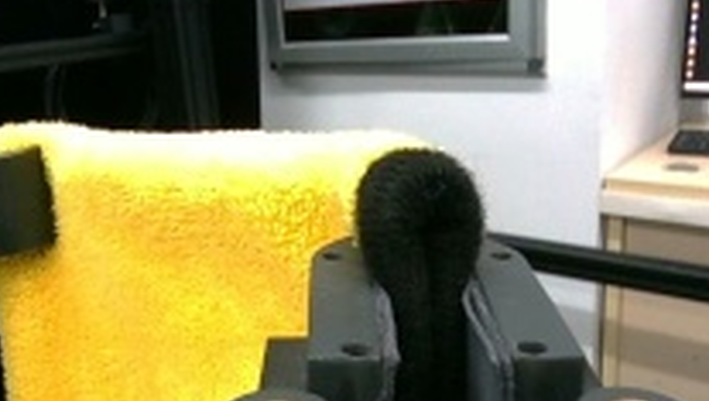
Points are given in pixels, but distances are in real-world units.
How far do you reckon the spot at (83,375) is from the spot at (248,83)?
137.5 cm
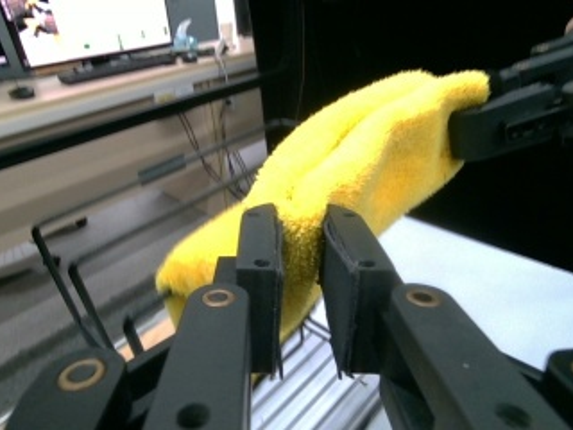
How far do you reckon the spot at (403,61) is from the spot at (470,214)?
54.7 cm
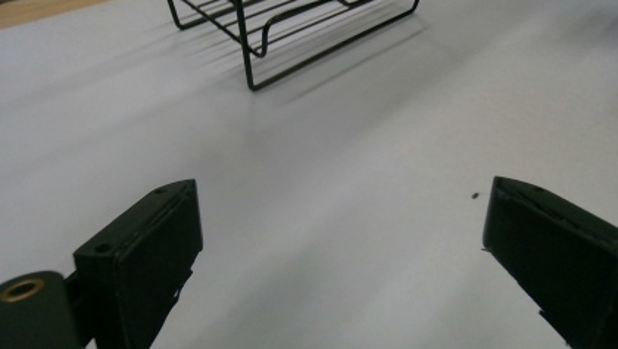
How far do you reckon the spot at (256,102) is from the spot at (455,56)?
17.7 cm
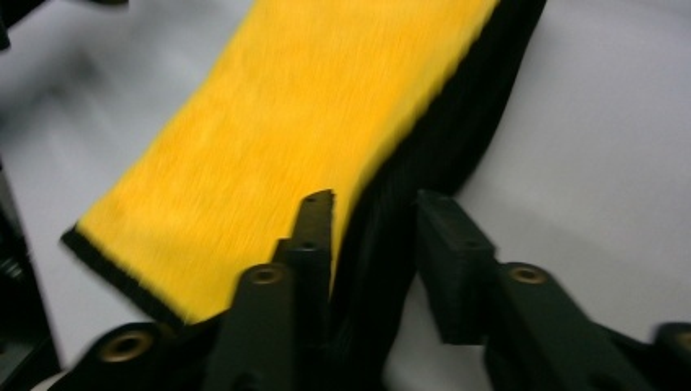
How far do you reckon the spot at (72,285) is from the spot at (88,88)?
15.2 cm
